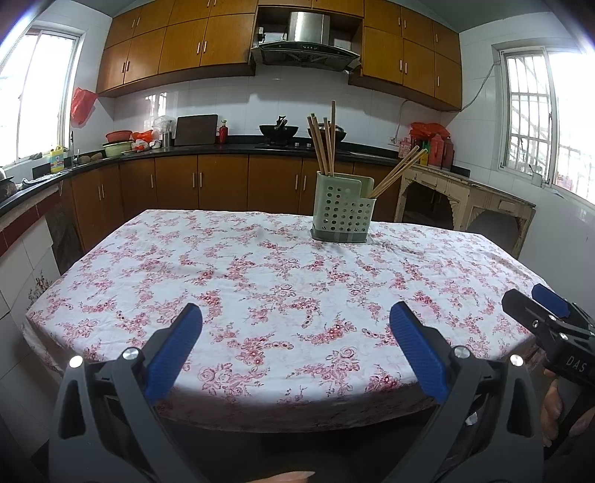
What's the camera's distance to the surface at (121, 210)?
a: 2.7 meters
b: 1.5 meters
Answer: b
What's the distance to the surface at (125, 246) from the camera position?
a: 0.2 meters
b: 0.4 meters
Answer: b
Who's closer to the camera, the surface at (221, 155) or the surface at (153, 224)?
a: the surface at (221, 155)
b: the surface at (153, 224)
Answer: b
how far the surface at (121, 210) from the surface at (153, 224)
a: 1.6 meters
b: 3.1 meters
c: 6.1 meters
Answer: a
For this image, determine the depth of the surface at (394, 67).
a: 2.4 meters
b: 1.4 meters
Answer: b
